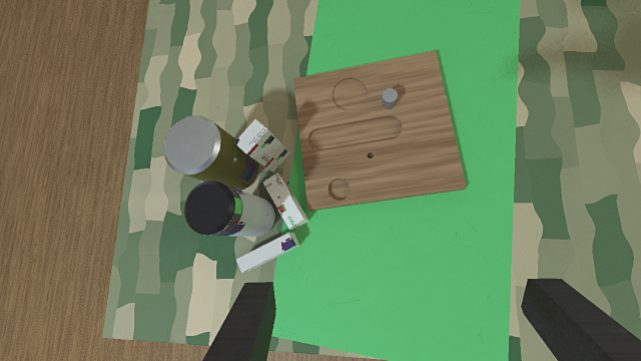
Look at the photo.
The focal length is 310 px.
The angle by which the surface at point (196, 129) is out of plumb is 90°.
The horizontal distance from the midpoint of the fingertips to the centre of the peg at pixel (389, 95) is 19.6 cm.
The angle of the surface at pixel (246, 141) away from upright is 90°.
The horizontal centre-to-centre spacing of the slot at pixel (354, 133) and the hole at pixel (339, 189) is 7.8 cm.
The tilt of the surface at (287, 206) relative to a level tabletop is 1°.
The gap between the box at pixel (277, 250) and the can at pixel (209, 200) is 1.6 cm.
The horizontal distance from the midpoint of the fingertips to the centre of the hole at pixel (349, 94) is 21.4 cm.
